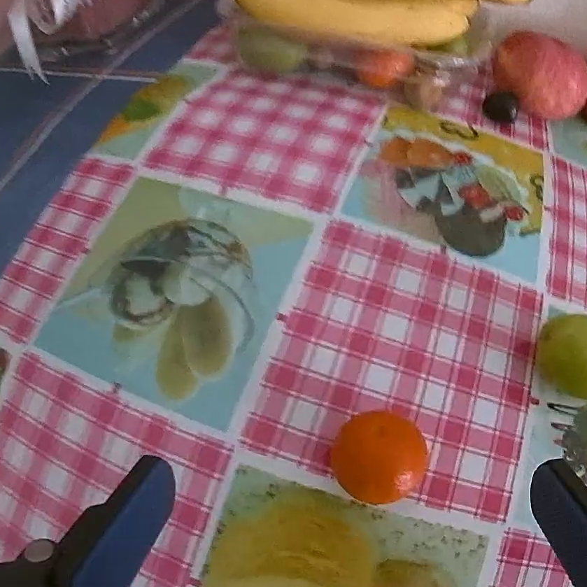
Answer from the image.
Looking at this image, is the green fruit at (583, 354) placed to the right or the left of the small orange at (378, 457)? right
Given a maximum jaw aperture of 1.9 cm, is the small orange at (378, 457) narrow enough to be grasped between the jaws? Write 1 for yes and 0 for no. 0
which way does the green fruit at (583, 354) move in the image to get to the small orange at (378, 457), up or down? down
